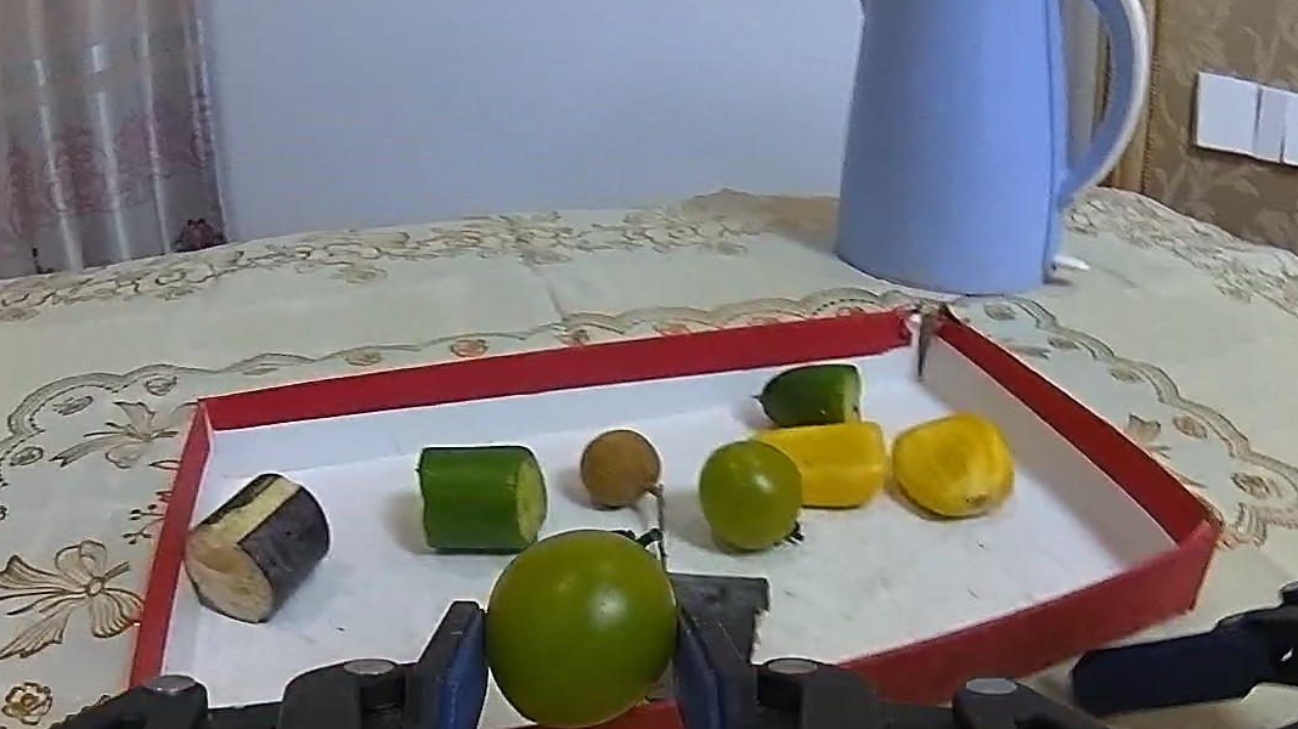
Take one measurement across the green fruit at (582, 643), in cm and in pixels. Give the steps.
Actual span ~ 3.2 cm
Edge pixels: (582, 530), (582, 727)
Span in the image = 727 - 530 = 197 px
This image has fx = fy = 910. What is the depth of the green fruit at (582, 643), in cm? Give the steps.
Distance = focal length * actual span / span in the image = 910 * 3.2 / 197 = 14.8 cm
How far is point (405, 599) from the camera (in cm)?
26.9
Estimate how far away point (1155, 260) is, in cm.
59.6
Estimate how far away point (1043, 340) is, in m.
0.459
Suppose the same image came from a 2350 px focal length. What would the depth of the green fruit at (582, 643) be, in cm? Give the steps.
Distance = focal length * actual span / span in the image = 2350 * 3.2 / 197 = 38.2 cm
